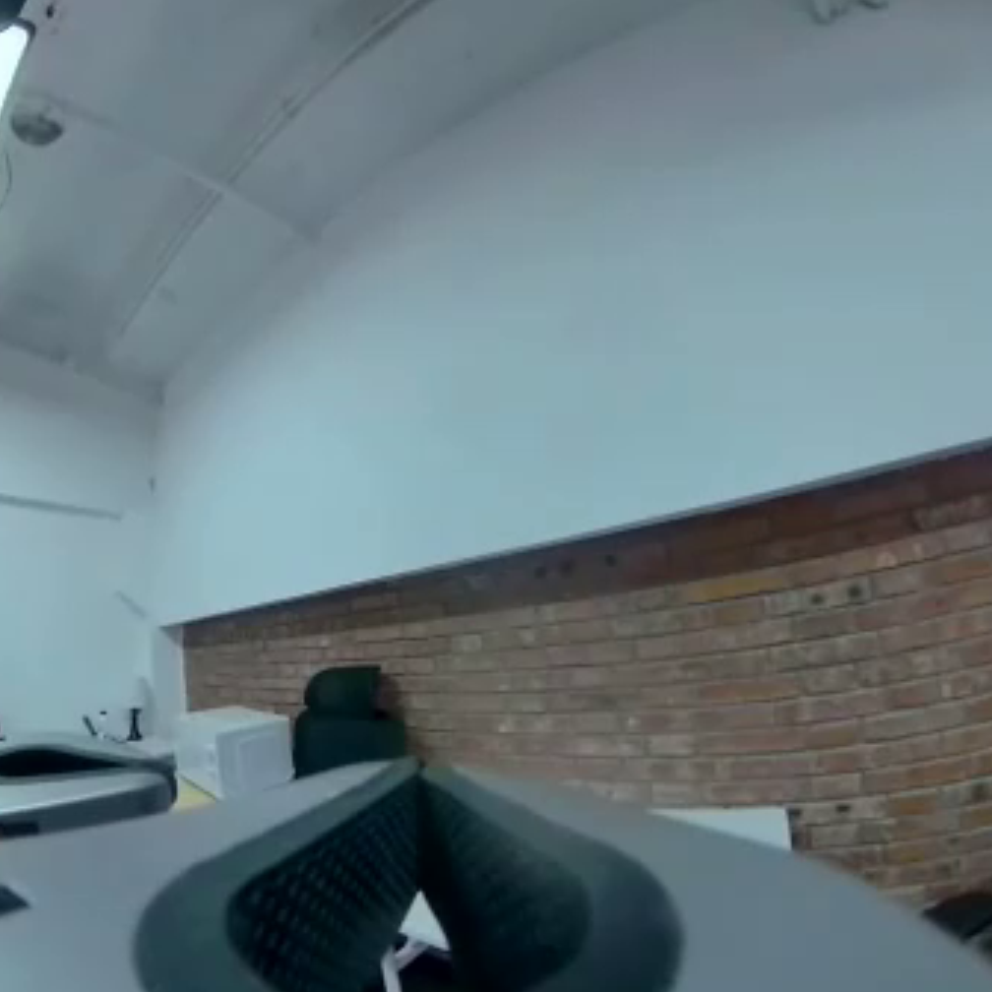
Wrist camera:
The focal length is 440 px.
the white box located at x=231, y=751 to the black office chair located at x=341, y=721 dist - 37.6 centimetres
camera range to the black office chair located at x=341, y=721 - 136.5 centimetres
